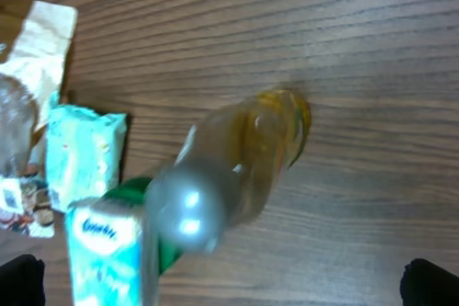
Q: Is the bottle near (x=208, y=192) down or up from the tan Pantree snack bag near (x=3, y=36), going by the image?
A: down
Q: camera-relative depth of the bottle versus the tan Pantree snack bag near (x=3, y=36): closer or farther?
A: closer
Q: In this photo, with respect to the tan Pantree snack bag near (x=3, y=36), does the bottle appear left or right?
A: right
